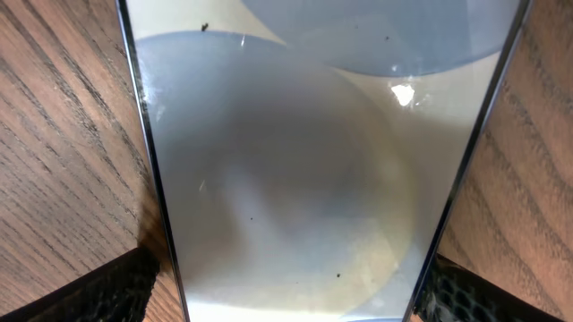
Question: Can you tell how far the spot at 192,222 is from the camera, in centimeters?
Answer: The z-distance from the camera to the spot at 192,222 is 8.6 cm.

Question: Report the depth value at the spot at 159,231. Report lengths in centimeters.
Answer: The camera is separated from the spot at 159,231 by 9.0 cm.

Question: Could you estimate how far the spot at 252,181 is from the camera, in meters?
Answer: Along the camera's viewing axis, the spot at 252,181 is 0.079 m out.

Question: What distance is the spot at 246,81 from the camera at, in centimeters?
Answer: Measured from the camera, the spot at 246,81 is 6.7 cm away.

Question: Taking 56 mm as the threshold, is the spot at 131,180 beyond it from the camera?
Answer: Yes

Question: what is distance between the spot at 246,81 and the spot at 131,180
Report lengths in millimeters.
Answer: In the real scene, the spot at 246,81 and the spot at 131,180 are separated by 45 mm, point to point.

